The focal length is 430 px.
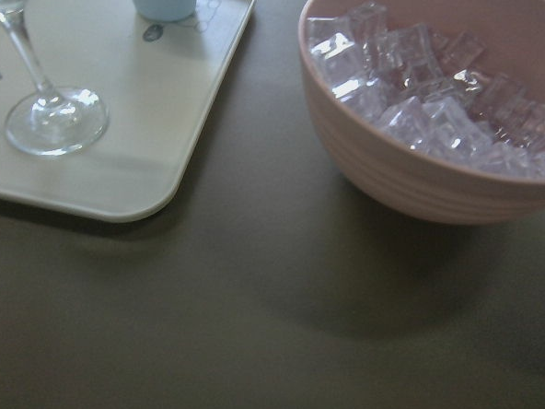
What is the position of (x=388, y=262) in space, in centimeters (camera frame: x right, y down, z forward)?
(7.8, 3.9, 28.6)

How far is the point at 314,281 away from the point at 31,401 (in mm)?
167

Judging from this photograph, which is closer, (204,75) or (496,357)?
(496,357)

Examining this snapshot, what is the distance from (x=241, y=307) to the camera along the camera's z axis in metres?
0.260

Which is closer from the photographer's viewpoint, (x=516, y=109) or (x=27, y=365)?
(x=27, y=365)

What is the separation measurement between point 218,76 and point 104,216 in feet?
0.552

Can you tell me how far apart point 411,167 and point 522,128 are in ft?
0.462

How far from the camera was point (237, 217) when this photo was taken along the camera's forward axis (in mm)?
307

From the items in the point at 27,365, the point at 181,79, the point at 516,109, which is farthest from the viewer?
the point at 181,79

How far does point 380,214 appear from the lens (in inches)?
12.37

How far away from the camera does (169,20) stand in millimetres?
423

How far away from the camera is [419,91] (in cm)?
32.2

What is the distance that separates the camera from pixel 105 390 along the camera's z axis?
0.738 ft

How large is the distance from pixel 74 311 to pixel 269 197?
0.149 m

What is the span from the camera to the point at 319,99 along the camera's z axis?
0.242m

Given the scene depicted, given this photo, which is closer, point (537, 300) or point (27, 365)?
point (27, 365)

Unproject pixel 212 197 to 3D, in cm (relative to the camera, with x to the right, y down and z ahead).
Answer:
(-4.5, -0.5, 31.8)

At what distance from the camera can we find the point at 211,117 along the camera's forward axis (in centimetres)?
37.5

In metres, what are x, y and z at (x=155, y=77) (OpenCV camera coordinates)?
(-0.107, -0.116, 0.393)

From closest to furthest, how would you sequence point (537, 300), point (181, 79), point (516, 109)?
point (537, 300)
point (516, 109)
point (181, 79)

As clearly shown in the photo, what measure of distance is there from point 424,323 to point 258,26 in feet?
1.180

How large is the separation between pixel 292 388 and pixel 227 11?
375mm

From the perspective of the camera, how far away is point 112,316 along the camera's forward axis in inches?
9.92
